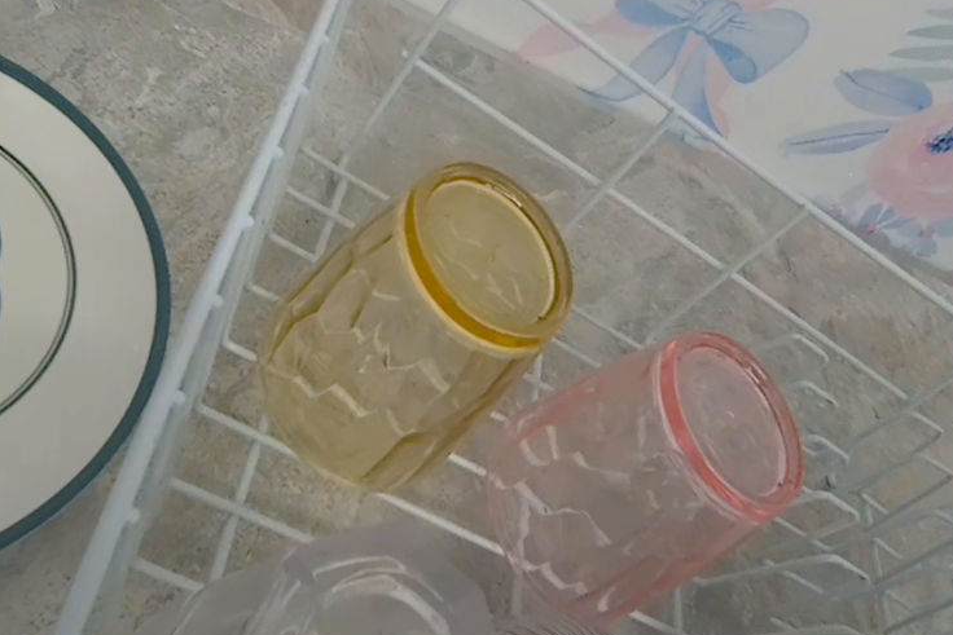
the on-screen vertical direction for getting the yellow tumbler at (x=416, y=338) to the pink tumbler at (x=629, y=486) is down
In this photo, the way the pink tumbler at (x=629, y=486) must go, left or right, to reach the yellow tumbler at (x=416, y=338) is left.
